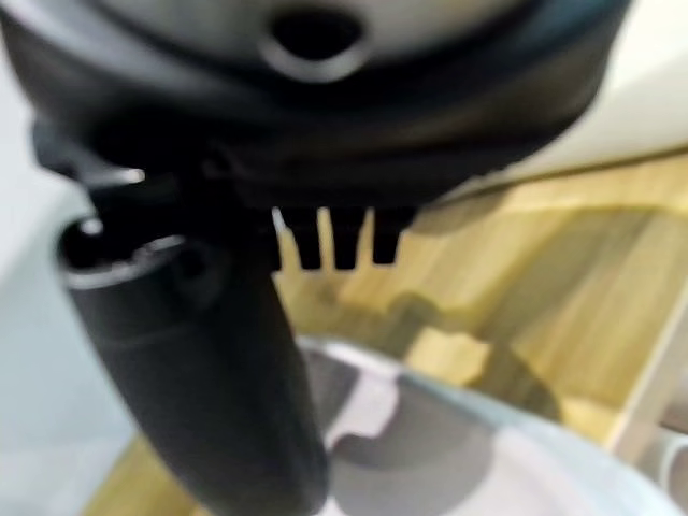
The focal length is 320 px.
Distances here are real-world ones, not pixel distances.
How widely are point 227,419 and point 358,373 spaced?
2.34 inches

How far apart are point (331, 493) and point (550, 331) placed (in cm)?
9.2

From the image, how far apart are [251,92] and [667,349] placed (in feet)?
0.368

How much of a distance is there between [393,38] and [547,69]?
0.021m

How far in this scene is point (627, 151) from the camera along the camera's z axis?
0.113 meters

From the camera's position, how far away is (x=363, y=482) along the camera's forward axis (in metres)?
0.111

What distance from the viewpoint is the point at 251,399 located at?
0.063 m

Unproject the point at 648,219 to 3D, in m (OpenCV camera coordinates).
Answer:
(0.094, -0.015, 0.100)

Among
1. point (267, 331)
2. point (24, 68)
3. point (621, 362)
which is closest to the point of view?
point (24, 68)

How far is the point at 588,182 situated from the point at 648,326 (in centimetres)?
6.2

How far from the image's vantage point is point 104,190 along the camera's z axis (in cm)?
4.9

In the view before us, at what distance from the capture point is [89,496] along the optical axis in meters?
0.245

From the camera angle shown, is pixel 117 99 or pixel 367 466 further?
pixel 367 466

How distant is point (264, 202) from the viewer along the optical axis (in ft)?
0.199

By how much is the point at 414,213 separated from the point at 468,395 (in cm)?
5.3

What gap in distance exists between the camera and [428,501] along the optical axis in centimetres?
9.8

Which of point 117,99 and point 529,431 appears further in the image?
point 529,431

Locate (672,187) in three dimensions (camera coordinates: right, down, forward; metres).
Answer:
(0.102, -0.025, 0.100)

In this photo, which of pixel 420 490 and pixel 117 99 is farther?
pixel 420 490

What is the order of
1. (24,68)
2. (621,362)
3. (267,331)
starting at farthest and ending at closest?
(621,362) → (267,331) → (24,68)

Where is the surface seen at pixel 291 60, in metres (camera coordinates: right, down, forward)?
(-0.007, -0.026, 0.041)

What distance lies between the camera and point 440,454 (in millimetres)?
98

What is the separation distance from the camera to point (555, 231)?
0.123 meters
